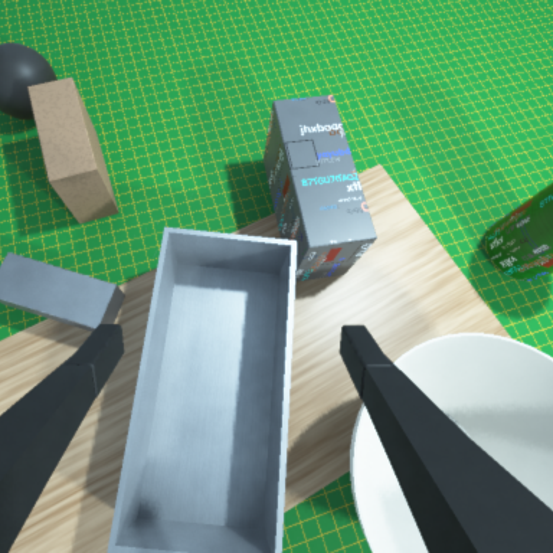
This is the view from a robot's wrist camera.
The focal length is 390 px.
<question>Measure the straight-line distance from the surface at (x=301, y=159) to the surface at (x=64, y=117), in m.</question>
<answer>0.197</answer>
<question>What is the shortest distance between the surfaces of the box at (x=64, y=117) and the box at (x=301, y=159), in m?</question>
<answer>0.148</answer>
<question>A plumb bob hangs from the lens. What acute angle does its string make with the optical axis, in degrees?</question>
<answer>21</answer>
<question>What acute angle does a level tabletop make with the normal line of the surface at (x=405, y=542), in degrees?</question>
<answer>30</answer>
